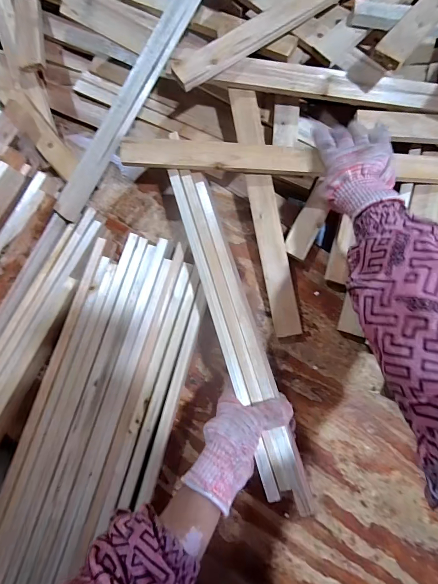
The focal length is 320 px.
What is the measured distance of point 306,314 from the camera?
1.665 feet

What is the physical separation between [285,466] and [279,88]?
503 mm

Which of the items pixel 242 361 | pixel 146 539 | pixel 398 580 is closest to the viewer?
pixel 146 539

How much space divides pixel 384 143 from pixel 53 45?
0.594 meters

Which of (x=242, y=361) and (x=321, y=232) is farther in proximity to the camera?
(x=321, y=232)

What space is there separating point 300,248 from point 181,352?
24.2cm

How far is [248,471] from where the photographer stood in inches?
14.53

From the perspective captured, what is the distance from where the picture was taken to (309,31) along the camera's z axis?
1.488ft

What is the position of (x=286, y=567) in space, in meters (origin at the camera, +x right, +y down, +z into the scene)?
(0.093, 0.376, 0.469)

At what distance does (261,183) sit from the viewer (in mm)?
473

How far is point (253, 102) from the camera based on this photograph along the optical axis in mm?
457

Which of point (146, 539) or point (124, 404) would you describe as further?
point (124, 404)

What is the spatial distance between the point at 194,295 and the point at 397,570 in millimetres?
466

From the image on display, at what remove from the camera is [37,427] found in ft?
1.533

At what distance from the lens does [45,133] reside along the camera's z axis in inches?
20.31

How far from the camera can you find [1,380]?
0.478 meters

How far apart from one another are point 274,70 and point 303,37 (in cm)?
8.1

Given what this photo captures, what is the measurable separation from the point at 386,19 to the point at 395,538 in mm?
723

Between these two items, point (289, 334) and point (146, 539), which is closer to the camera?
point (146, 539)

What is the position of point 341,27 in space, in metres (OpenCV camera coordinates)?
(0.184, -0.399, 0.442)

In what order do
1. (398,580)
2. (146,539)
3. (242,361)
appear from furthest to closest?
(398,580), (242,361), (146,539)

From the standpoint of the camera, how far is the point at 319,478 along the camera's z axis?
18.96 inches

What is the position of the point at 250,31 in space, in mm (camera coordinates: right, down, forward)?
(46, -381, 433)
